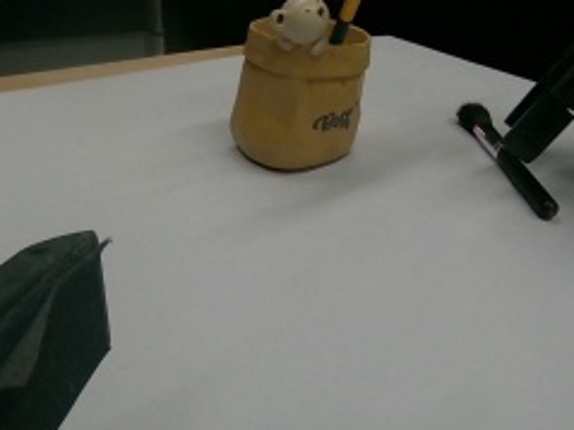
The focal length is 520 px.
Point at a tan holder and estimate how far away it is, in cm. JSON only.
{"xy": [301, 90], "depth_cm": 29.7}
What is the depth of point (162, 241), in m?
0.25
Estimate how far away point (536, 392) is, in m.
0.20
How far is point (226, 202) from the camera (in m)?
0.29
